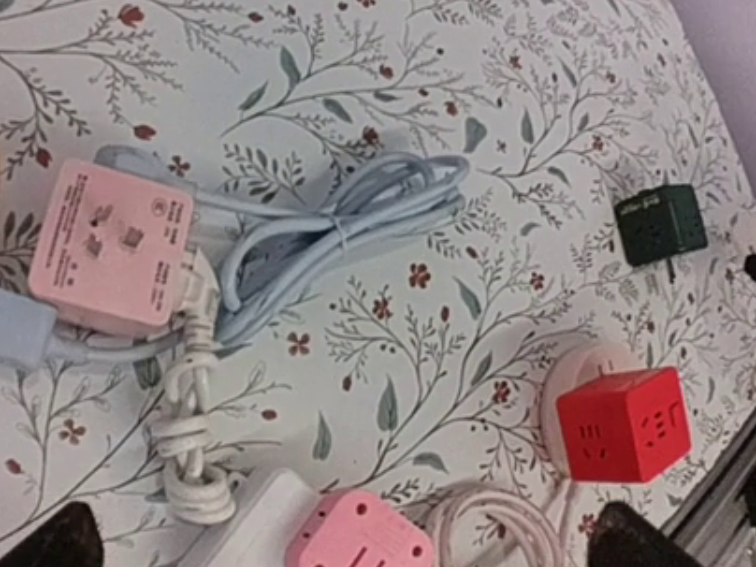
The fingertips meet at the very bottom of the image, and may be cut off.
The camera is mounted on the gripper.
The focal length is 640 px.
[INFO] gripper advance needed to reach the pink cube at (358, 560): 0.116 metres
